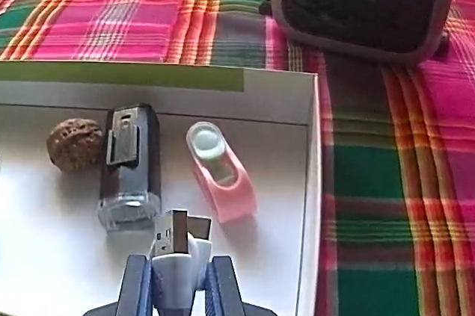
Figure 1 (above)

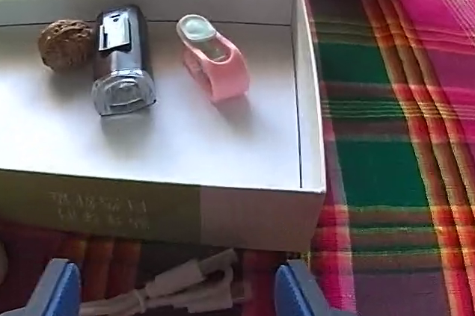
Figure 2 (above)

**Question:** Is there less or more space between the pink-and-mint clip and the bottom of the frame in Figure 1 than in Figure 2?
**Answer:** less

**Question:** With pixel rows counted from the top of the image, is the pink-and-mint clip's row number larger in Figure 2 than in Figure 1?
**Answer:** no

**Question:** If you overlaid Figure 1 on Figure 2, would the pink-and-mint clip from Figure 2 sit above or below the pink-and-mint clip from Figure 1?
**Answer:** above

